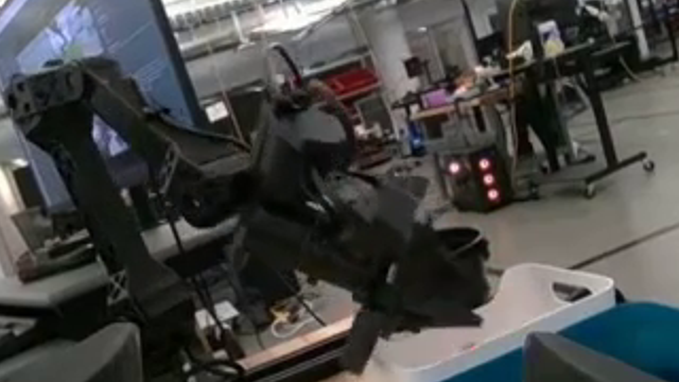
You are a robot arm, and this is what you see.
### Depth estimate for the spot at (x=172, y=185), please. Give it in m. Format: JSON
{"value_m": 0.6}

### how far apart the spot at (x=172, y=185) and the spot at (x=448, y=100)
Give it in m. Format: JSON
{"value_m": 5.0}

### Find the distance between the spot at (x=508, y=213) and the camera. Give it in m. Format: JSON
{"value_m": 5.2}

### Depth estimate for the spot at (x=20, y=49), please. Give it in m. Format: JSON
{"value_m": 1.3}

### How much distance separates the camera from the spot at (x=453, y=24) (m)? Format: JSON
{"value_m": 5.4}

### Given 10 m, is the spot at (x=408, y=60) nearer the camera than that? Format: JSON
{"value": true}

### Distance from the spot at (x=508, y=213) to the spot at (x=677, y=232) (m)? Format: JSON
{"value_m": 1.6}

